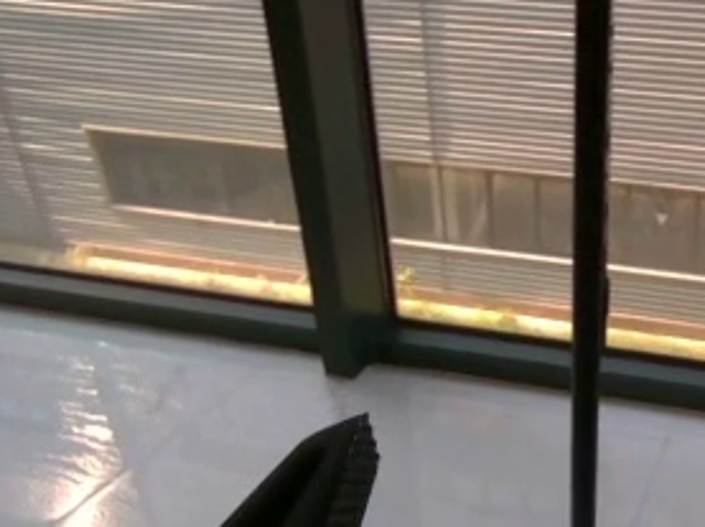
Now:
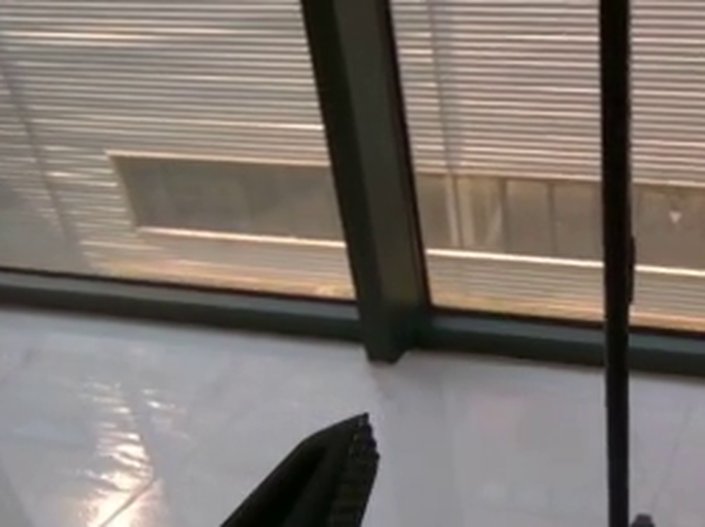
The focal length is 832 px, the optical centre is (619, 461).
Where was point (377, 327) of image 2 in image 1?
[336, 338]
